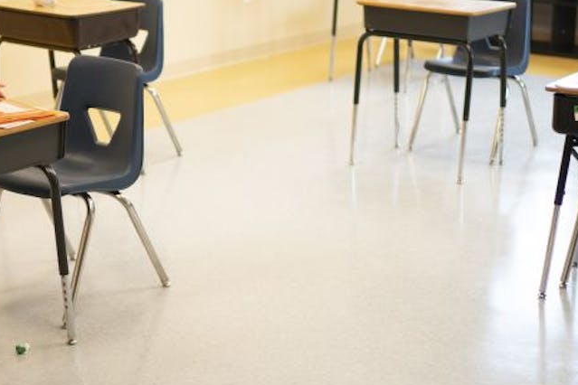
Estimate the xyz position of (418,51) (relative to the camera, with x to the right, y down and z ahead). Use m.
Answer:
(0.99, -1.08, 9.22)

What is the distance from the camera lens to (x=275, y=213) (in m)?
5.15

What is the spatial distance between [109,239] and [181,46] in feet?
11.4

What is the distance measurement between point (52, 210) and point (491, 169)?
9.03 feet

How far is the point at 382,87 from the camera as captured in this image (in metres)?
7.64

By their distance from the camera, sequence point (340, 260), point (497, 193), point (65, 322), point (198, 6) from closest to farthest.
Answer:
point (65, 322), point (340, 260), point (497, 193), point (198, 6)

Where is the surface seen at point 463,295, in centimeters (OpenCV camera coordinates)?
(62, 37, 428)

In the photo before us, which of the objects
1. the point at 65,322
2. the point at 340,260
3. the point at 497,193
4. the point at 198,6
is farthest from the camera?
the point at 198,6

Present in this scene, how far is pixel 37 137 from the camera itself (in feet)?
11.7

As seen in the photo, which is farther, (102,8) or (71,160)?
(102,8)

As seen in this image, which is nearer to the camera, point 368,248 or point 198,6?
point 368,248

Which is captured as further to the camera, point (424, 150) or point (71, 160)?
point (424, 150)

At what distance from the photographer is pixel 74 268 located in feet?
13.6

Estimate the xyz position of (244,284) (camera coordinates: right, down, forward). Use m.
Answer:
(-0.16, 0.34, 4.37)

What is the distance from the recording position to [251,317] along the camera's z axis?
13.4 feet

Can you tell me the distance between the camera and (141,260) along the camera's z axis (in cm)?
460

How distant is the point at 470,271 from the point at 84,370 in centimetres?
158

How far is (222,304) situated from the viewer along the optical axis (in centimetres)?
419

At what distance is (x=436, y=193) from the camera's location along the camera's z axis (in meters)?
5.45

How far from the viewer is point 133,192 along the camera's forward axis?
5423 mm

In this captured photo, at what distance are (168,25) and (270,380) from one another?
15.5 ft

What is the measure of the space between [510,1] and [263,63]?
284cm

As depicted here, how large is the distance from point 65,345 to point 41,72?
3610 mm
